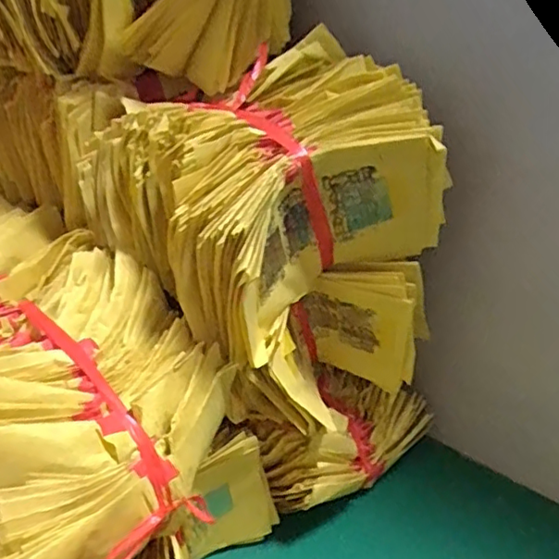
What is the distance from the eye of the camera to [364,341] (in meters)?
0.590

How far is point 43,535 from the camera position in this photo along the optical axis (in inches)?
13.35

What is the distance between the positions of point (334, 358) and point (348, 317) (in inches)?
2.76

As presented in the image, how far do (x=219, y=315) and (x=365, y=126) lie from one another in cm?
17.9

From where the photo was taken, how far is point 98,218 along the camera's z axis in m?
0.494

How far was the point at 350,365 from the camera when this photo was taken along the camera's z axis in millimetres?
623

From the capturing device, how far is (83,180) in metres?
0.491

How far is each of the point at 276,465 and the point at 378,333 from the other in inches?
6.28

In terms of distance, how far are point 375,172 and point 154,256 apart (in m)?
0.186

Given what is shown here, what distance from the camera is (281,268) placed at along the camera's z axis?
48.9 cm

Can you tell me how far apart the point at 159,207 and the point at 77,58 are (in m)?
0.164

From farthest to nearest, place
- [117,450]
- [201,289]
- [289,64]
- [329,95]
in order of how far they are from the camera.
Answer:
[289,64]
[329,95]
[201,289]
[117,450]

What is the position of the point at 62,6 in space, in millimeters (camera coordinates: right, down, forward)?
(-182, -229, 500)

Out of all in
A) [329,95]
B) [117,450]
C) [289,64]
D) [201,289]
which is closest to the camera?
[117,450]

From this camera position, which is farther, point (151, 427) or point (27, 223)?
point (27, 223)

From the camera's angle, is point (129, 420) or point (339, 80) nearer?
point (129, 420)

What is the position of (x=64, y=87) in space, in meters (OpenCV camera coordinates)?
(-0.187, -0.167, 0.518)

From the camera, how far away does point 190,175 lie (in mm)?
411

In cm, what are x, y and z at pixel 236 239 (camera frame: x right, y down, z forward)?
(-2.8, -2.6, 39.0)

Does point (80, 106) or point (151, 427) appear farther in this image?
point (80, 106)

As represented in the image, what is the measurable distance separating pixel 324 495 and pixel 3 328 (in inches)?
12.70

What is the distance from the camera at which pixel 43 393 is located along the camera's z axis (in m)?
0.384

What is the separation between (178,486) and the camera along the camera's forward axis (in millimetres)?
395
